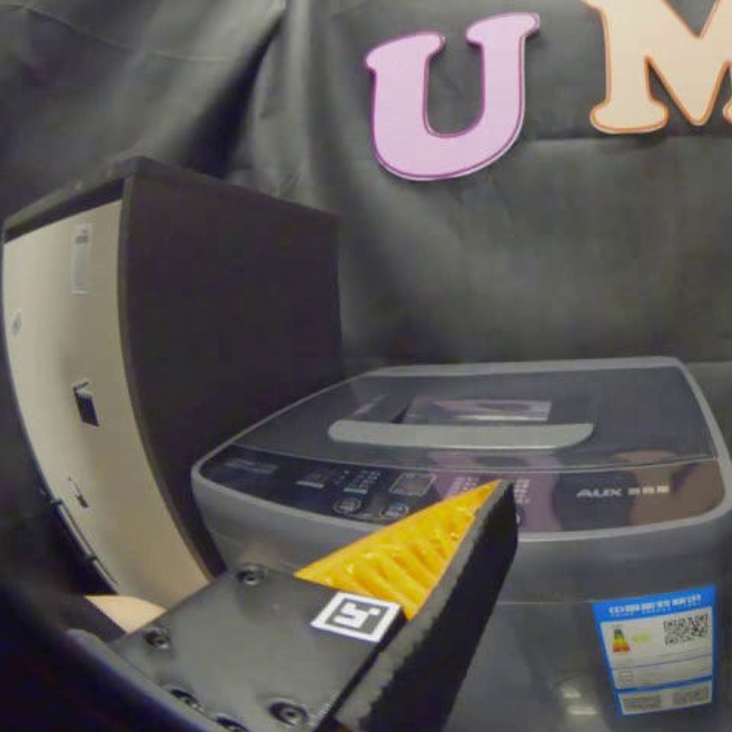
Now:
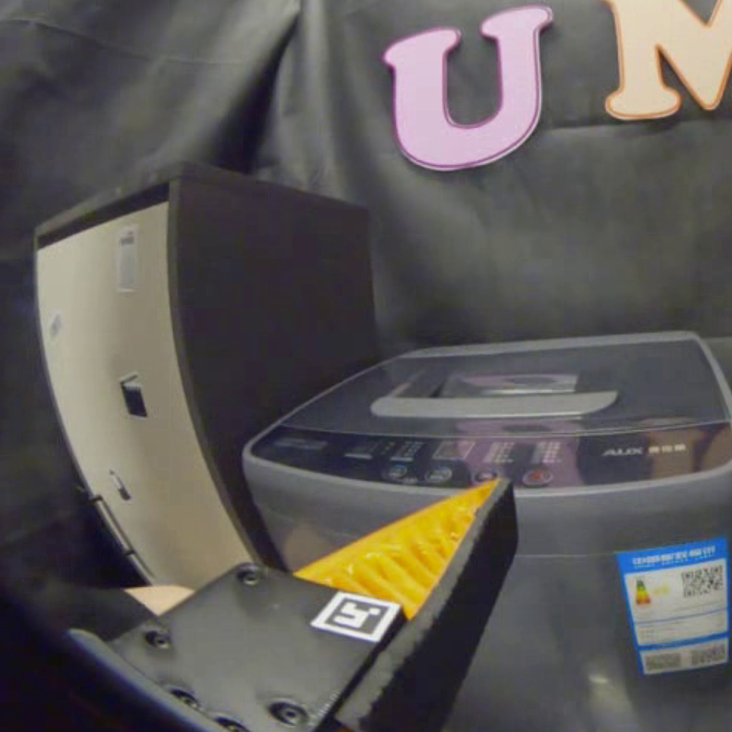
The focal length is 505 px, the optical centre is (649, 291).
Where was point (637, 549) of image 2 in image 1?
[614, 598]
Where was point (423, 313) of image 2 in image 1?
[393, 328]
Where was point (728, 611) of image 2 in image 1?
[712, 654]
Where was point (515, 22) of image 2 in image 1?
[501, 28]
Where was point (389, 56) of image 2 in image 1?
[370, 59]
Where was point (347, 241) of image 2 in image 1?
[314, 250]
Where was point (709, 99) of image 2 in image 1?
[698, 114]
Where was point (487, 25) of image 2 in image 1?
[473, 31]
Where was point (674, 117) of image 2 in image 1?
[660, 132]
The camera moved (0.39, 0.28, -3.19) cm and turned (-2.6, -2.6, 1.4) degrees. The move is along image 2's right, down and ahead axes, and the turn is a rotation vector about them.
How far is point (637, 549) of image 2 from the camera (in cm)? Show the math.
Match in image 1: (614, 598)
Lens distortion: too large to triangulate
Estimated depth ≈ 28.0 cm
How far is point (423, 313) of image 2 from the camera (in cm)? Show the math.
Match in image 1: (393, 328)
Lens distortion: too large to triangulate
Estimated depth ≈ 76.0 cm
